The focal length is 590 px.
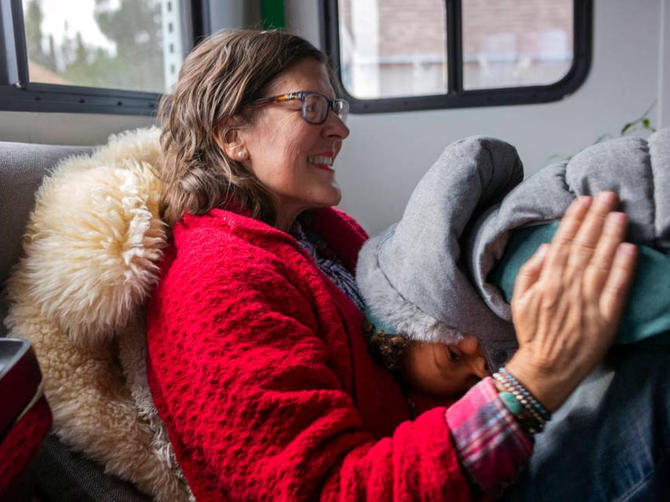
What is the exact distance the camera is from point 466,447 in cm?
75

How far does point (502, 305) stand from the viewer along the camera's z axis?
0.89 metres

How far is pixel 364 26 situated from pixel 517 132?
4.85 m

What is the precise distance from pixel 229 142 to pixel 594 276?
85 centimetres

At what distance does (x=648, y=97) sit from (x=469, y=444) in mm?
2624

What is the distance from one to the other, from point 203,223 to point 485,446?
0.64m

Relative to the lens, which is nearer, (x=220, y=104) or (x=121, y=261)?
(x=121, y=261)

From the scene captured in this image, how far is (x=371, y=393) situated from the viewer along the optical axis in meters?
1.05

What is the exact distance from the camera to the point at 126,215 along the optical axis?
1063 millimetres

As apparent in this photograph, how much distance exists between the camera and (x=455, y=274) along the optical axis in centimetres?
89

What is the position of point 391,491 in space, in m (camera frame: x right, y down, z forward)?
(0.07, 0.31, 0.75)

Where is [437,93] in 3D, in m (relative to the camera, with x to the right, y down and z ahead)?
(0.51, -0.78, 2.90)

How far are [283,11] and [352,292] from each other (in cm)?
204

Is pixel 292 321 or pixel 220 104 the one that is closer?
pixel 292 321

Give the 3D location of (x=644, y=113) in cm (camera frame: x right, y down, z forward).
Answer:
(148, -66, 280)

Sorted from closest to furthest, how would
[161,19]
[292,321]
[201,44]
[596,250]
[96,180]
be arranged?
1. [596,250]
2. [292,321]
3. [96,180]
4. [201,44]
5. [161,19]

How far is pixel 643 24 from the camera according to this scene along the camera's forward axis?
2.74 m

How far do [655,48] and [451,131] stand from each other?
1.01m

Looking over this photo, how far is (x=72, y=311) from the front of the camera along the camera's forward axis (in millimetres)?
999

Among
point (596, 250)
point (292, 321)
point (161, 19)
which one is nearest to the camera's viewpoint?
point (596, 250)

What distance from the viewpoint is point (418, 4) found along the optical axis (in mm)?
8195

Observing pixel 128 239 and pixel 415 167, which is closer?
pixel 128 239

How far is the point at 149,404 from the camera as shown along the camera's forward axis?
1051mm
